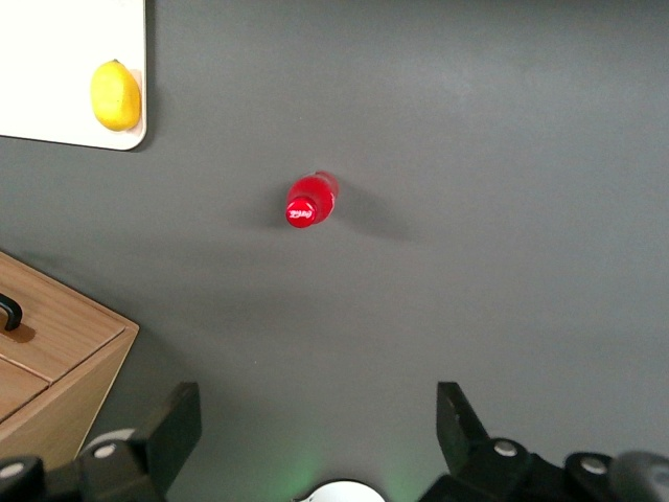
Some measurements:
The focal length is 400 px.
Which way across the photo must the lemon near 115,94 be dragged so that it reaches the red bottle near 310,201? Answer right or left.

right

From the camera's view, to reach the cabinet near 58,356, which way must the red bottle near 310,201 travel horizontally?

left

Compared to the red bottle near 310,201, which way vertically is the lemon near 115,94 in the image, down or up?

up

